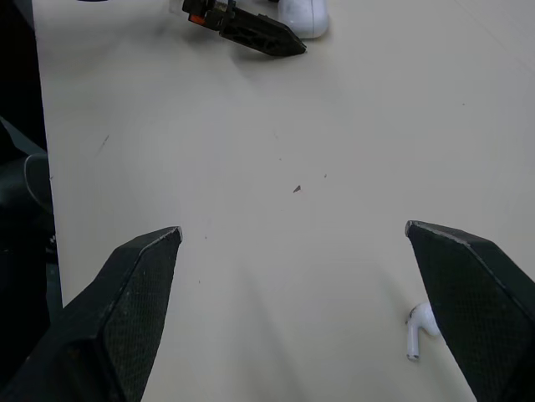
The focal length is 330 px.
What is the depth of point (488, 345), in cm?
6.6
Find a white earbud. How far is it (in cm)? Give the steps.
Location: (305, 17)
Edge pixels: (278, 19), (328, 19)
Span in pixels = 328 - 278 = 50 px
Real span ≈ 4.3 cm
Depth = focal length * real span / span in pixels = 330 * 4.3 / 50 = 28.4 cm
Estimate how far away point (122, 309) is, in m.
0.06
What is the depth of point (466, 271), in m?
0.07
